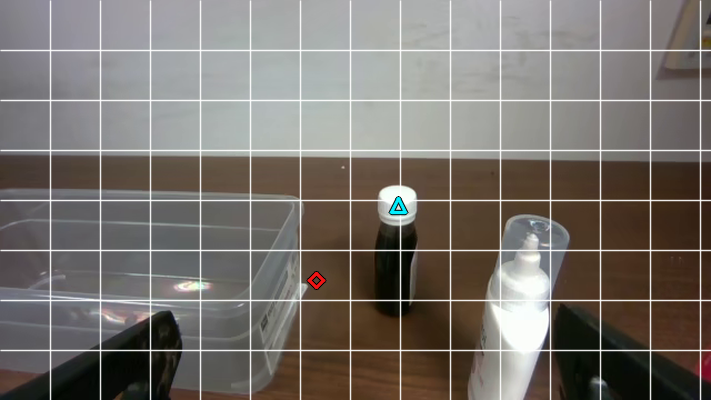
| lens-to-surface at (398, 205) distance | 10.6 inches |
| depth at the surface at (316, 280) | 14.3 inches |
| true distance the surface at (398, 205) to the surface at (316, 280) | 5.5 inches |
